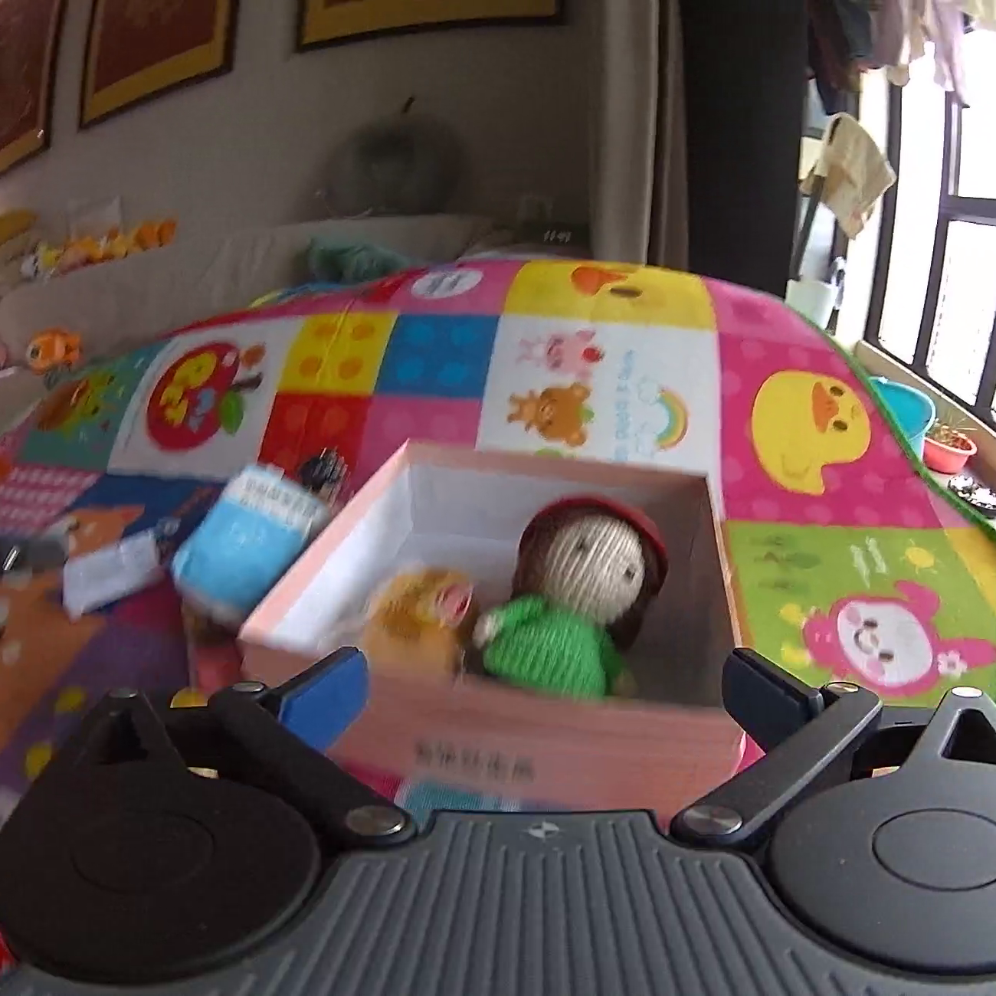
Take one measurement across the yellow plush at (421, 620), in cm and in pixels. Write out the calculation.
Physical size ~ 5.0 cm
Opposite edges: (366, 616), (469, 625)
Size in pixels = sqrt((469 - 366)**2 + (625 - 616)**2) = 103 px
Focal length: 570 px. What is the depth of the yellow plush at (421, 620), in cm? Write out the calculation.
Distance = focal length * physical size / size in pixels = 570 * 5.0 / 103 = 27.7 cm
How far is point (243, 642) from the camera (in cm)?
20.1
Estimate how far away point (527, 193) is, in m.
1.17
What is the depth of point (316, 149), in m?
1.13
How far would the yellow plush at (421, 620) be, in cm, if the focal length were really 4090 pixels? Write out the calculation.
Distance = focal length * physical size / size in pixels = 4090 * 5.0 / 103 = 198.5 cm
